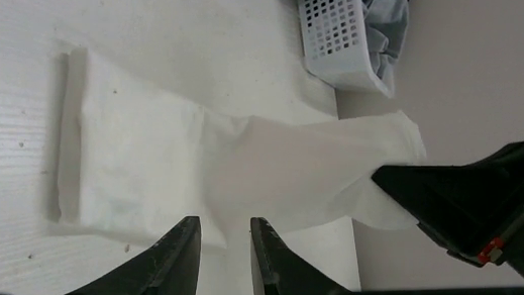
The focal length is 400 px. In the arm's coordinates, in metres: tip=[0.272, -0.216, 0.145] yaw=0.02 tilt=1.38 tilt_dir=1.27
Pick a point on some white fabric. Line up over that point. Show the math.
White fabric: at (149, 159)
Where the gripper would land: (25, 251)
Error right in the picture ≈ 0.084 m
Error up in the picture ≈ 0.081 m
Picture right, in the arm's axes = (cos(yaw), sin(yaw)) = (cos(0.02), sin(0.02)) = (1.000, 0.020)
Picture up, in the arm's axes = (-sin(yaw), cos(yaw)) = (-0.020, 1.000)
Move = error right × picture right + error up × picture up = 0.084 × (1.000, 0.020) + 0.081 × (-0.020, 1.000) = (0.082, 0.083) m
Goal = tip + move = (0.272, -0.216) + (0.082, 0.083) = (0.354, -0.133) m
Distance to move = √(0.082² + 0.083²) = 0.117 m
Lined up before the move (within 0.02 m)? 0.117 ≥ 0.02, so no
